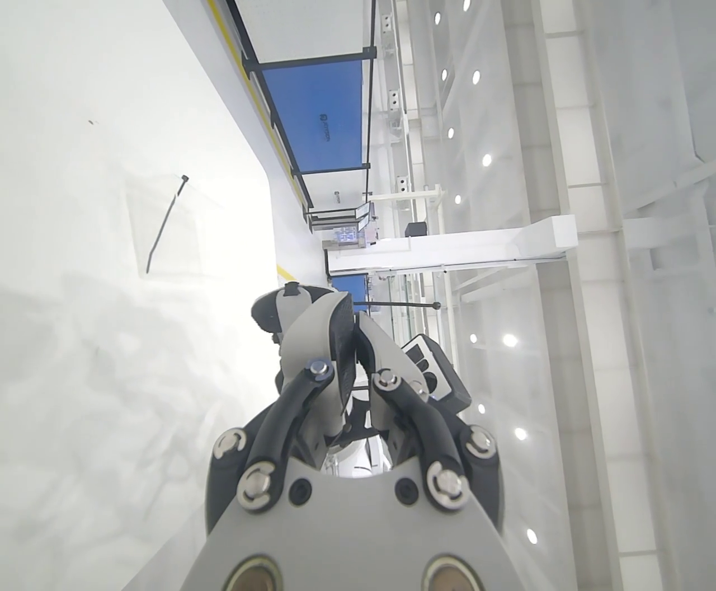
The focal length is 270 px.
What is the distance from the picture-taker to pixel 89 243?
0.188 meters

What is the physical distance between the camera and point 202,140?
34.9 cm

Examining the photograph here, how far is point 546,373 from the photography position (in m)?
3.165

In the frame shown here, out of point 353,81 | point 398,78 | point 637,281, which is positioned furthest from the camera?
point 398,78

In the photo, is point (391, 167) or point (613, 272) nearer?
point (613, 272)

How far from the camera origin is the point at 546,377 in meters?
3.169

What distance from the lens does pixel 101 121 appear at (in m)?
0.202

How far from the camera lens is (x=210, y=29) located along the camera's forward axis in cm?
145.5

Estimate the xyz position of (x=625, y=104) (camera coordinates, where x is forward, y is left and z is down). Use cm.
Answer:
(216.4, -242.8, -188.1)

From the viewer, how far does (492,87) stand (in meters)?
3.552

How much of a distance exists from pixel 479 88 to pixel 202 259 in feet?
17.497

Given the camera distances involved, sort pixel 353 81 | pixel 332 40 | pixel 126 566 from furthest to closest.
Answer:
pixel 353 81 → pixel 332 40 → pixel 126 566

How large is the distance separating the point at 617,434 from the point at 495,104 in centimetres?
428.9

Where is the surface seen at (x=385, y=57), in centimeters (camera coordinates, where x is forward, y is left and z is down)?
(481.5, -56.1, -493.0)

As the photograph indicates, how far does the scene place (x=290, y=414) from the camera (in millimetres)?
75

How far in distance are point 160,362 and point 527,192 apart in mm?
4064

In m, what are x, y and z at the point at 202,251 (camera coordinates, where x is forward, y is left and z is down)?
(0.331, 0.204, -0.080)

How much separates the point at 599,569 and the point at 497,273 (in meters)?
3.744

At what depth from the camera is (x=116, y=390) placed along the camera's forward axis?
0.650 ft

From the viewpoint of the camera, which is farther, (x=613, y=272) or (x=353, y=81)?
(x=613, y=272)

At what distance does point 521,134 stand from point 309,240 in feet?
10.071

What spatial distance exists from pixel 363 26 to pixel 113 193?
2.334 m
